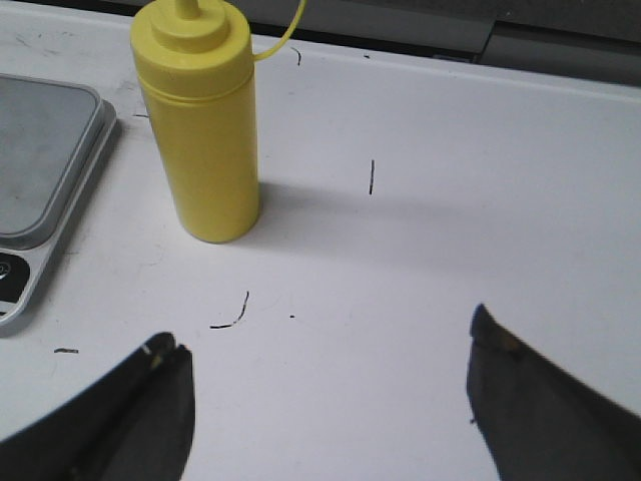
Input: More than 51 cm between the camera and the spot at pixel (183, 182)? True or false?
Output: False.
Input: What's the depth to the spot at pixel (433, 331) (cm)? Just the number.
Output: 35.0
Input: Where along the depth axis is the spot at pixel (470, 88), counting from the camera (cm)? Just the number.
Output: 49.3
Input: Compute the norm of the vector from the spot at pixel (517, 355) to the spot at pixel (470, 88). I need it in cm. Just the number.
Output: 44.6
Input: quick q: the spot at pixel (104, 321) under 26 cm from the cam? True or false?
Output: False.
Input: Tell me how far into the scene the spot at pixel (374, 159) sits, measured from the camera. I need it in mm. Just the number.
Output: 433
